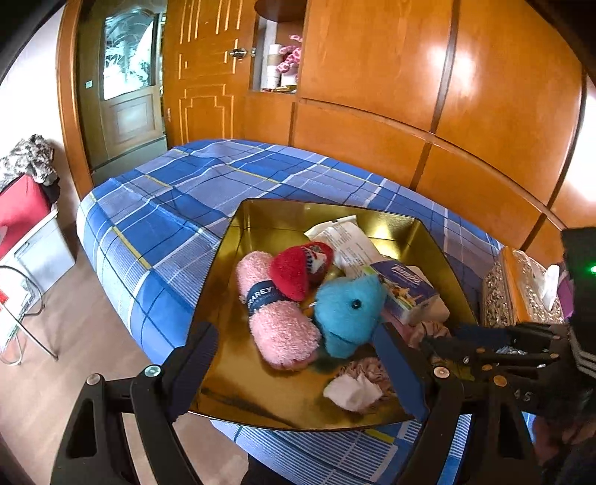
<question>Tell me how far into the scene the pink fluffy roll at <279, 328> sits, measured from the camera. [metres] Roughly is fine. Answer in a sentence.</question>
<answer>In camera coordinates, the pink fluffy roll at <279, 328> has a depth of 0.18 m.</answer>
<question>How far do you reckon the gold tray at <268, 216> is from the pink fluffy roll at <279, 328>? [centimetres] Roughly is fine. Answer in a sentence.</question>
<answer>The 3D distance between the gold tray at <268, 216> and the pink fluffy roll at <279, 328> comes to 19 cm.</answer>
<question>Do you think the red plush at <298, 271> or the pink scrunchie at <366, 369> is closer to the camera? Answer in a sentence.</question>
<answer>Of the red plush at <298, 271> and the pink scrunchie at <366, 369>, the camera is closer to the pink scrunchie.</answer>
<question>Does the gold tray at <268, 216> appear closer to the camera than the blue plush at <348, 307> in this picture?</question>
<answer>nope</answer>
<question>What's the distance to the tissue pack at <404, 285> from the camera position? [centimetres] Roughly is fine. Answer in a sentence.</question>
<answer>The tissue pack at <404, 285> sits 21 cm from the camera.</answer>
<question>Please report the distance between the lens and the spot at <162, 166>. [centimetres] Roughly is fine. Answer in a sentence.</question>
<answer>In this image, the depth of the spot at <162, 166> is roughly 52 cm.</answer>
